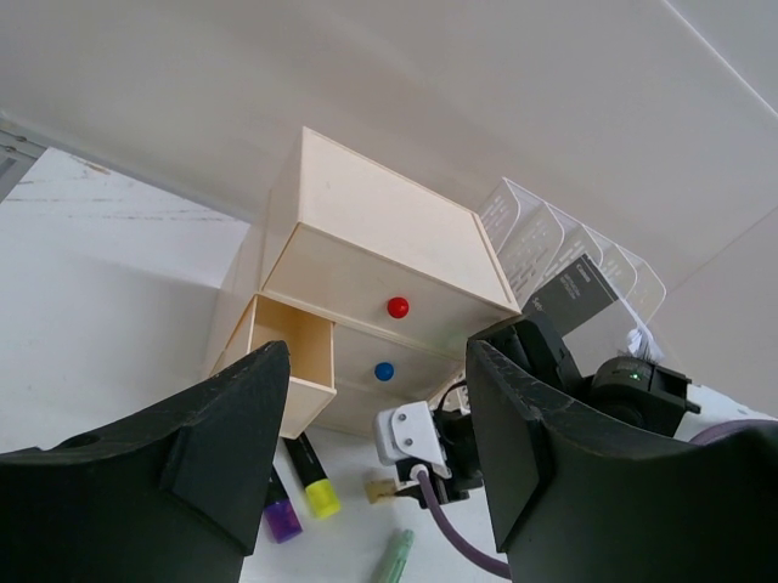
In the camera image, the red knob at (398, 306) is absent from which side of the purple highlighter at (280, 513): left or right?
left

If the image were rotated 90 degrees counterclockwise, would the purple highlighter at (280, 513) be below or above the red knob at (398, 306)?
below

